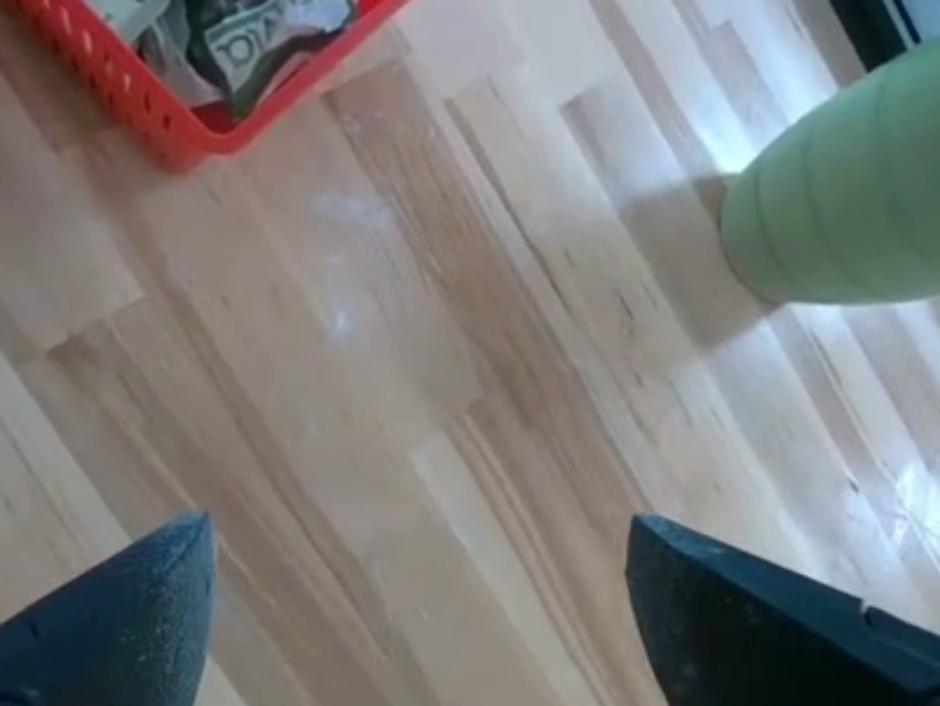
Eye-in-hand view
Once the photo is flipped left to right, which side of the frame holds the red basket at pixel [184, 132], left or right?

right

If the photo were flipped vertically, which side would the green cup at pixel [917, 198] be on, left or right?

right

